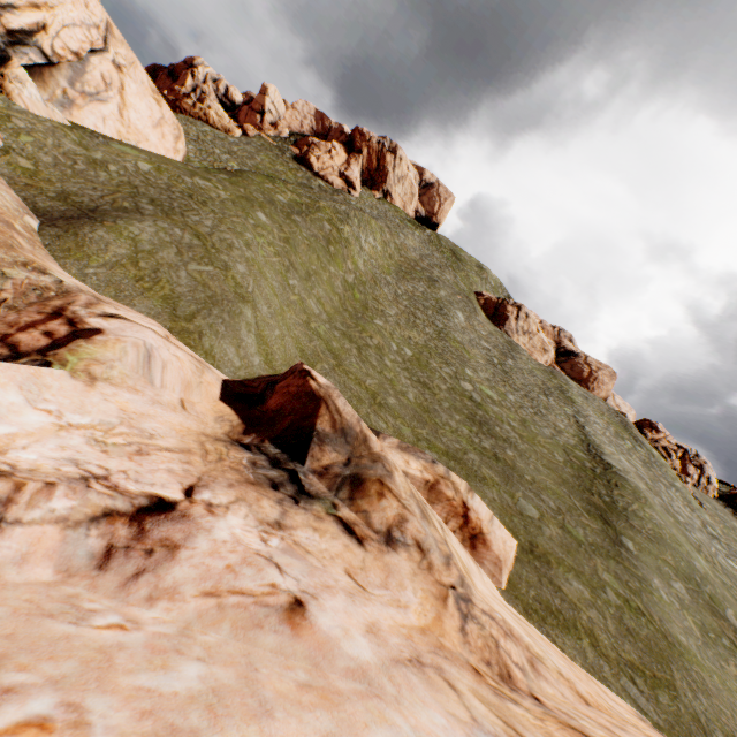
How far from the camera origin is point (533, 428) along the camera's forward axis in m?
29.8

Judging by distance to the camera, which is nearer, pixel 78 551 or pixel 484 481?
pixel 78 551

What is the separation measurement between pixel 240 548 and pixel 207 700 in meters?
2.89

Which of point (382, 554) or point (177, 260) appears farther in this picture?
point (177, 260)

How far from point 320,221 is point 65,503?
32402 millimetres

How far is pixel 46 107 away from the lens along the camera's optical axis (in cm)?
1855

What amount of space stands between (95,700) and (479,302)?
208ft

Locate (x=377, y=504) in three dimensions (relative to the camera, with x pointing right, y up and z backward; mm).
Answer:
(208, -3281, -8859)

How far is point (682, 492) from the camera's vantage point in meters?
37.4

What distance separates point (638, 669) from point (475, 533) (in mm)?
6929

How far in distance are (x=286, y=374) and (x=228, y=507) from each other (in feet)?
19.6

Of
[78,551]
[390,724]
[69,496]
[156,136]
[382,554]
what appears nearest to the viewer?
[390,724]

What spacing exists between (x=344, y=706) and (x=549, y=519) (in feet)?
61.1

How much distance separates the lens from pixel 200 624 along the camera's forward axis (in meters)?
4.22

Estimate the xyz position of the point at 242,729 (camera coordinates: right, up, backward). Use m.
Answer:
(-0.83, -2.36, -2.41)

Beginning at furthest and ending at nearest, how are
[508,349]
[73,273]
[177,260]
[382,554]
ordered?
[508,349]
[177,260]
[73,273]
[382,554]

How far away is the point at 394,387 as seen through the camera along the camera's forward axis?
2352 centimetres

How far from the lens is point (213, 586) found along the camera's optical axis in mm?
4750

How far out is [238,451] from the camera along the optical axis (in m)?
9.17

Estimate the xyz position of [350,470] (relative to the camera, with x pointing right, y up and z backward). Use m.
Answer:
(-0.47, -2.70, -9.77)

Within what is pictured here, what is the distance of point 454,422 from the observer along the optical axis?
24.0 metres

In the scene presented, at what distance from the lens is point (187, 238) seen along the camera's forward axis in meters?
16.4

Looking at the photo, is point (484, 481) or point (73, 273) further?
point (484, 481)
